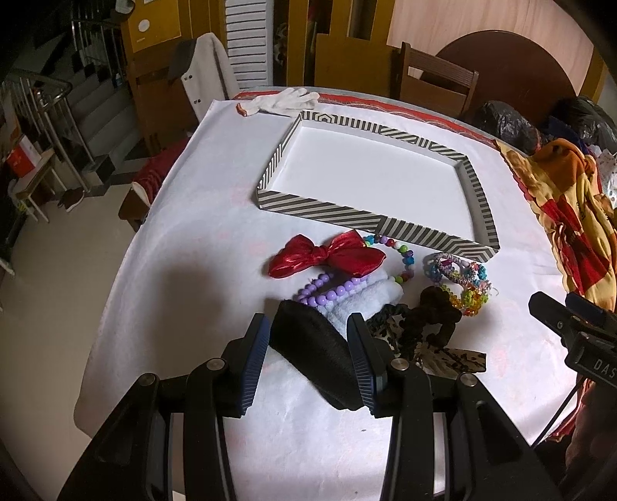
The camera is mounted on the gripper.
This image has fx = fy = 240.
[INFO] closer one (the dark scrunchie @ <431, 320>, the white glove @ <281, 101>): the dark scrunchie
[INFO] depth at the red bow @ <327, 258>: 225 mm
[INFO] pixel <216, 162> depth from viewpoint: 337 mm
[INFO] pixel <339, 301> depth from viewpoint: 204 mm
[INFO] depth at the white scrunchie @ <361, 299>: 199 mm
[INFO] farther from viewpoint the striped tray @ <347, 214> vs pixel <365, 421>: the striped tray @ <347, 214>
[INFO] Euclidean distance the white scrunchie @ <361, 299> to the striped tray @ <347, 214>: 106 mm
